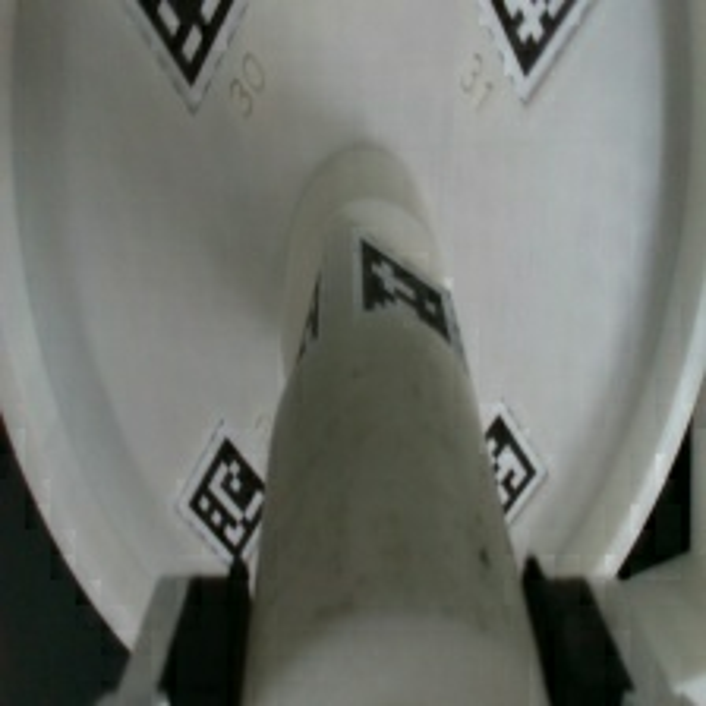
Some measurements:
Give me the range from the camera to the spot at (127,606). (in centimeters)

16.2 cm

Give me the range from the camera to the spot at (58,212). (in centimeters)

13.7 cm

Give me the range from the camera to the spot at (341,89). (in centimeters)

13.3 cm

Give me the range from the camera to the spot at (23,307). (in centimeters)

13.8 cm

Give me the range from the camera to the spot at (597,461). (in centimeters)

16.9 cm

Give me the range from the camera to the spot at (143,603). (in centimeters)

16.5 cm

